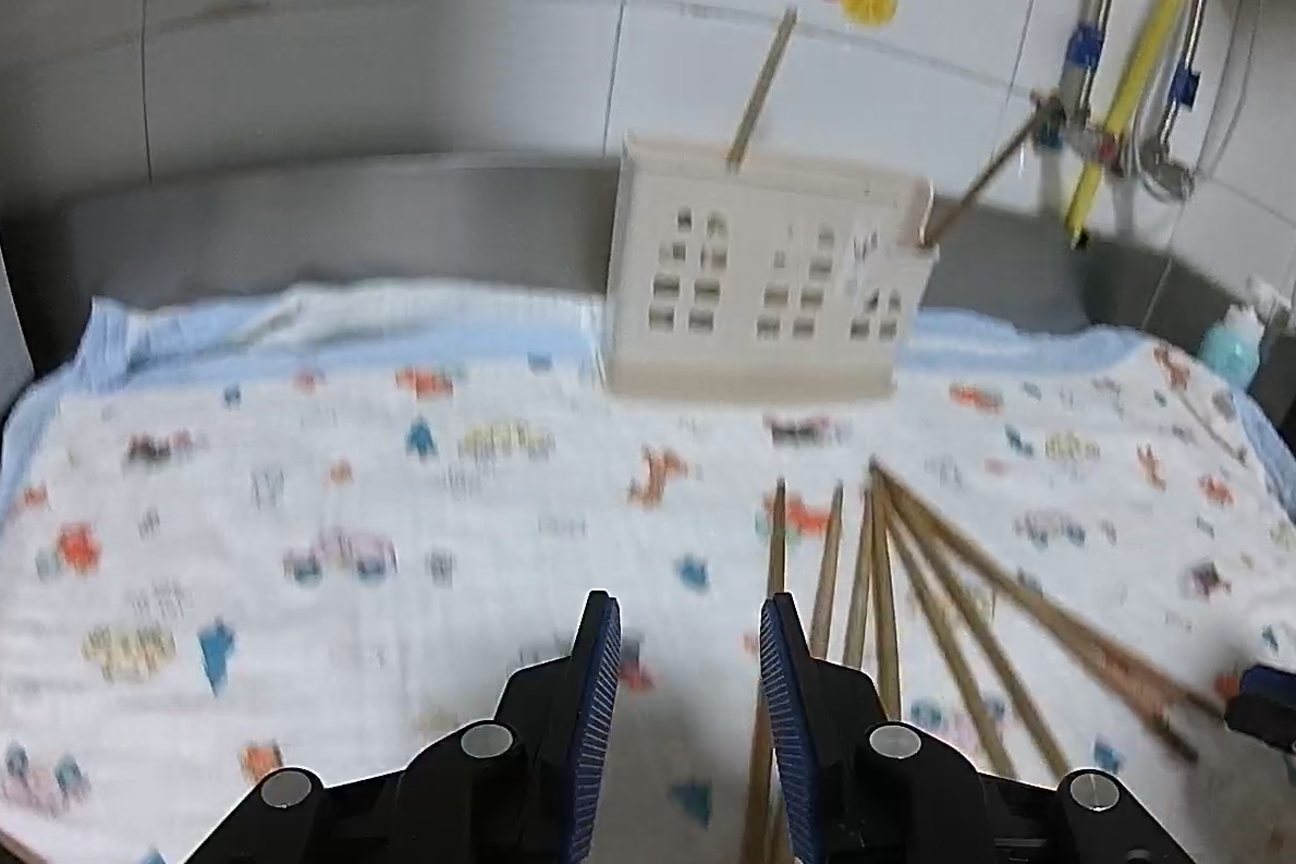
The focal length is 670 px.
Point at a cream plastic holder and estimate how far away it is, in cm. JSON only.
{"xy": [769, 280], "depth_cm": 35.9}
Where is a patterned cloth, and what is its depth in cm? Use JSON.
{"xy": [315, 566], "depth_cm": 25.4}
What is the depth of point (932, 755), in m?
0.073
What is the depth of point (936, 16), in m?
0.416
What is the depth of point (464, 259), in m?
0.415
